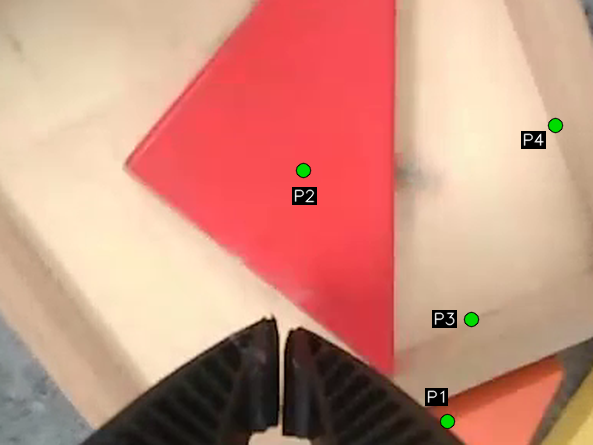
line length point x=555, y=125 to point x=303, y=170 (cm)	4.7
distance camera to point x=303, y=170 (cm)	12.9
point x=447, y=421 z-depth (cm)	15.1
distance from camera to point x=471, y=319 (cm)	14.5
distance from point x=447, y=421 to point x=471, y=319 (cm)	2.4
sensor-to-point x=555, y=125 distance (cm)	12.8
